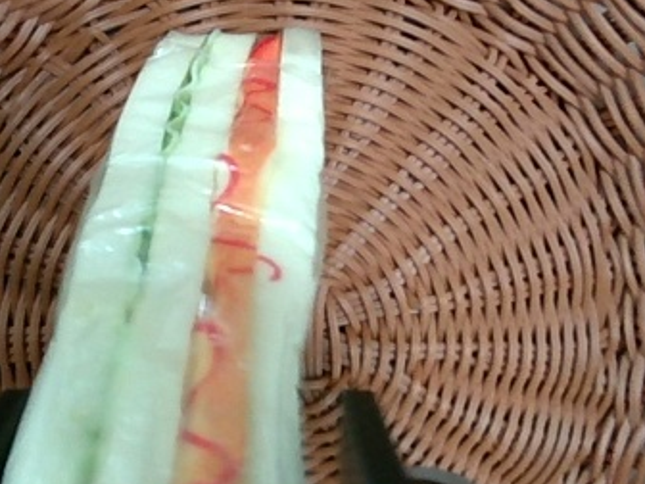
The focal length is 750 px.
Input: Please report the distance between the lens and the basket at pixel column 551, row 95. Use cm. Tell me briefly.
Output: Maybe 23.4 cm.
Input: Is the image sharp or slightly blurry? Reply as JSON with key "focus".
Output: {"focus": "slightly blurry"}
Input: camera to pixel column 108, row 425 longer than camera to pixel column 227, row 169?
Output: no
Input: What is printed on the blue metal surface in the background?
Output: The background is not blue metal; it is a brown woven wicker surface.
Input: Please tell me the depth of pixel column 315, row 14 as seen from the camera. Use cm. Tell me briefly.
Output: Close to 21.9 cm.
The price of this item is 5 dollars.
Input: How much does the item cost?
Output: The item costs 5 dollars.
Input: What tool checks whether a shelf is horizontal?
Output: A spirit level
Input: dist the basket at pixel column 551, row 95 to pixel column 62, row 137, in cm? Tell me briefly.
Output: Looks like 15.1 cm.
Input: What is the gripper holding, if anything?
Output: Nothing clearly; its jaws look open.
